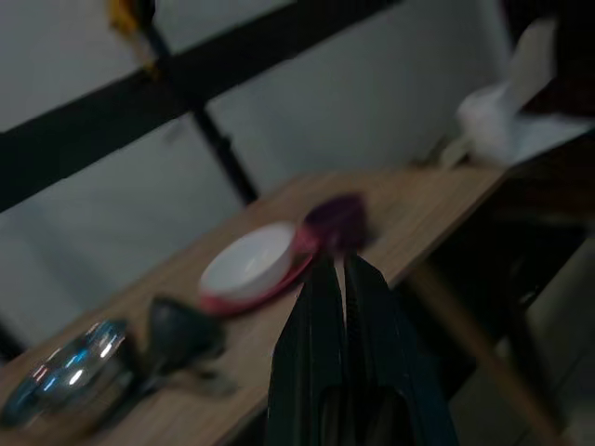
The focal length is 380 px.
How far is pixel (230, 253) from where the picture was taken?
Approximately 55.9 centimeters.
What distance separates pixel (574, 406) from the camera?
Approximately 84.1 centimeters.
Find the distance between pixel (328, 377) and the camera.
Approximately 6.7 centimeters.
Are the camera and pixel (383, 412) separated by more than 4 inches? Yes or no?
No
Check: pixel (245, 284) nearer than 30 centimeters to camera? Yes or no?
No
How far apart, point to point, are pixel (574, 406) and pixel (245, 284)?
Around 85.5 centimeters, point to point.
